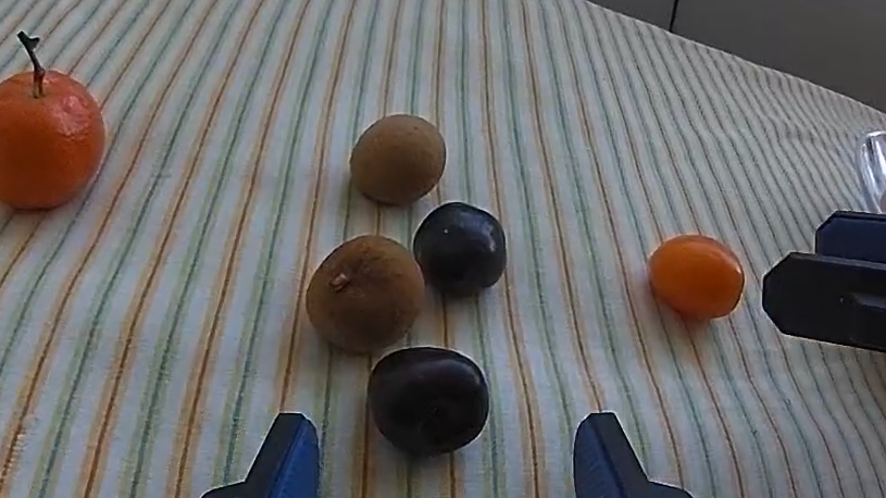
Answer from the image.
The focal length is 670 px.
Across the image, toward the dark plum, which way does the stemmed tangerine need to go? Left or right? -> right
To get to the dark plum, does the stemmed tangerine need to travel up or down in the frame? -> down
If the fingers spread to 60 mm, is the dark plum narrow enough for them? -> yep
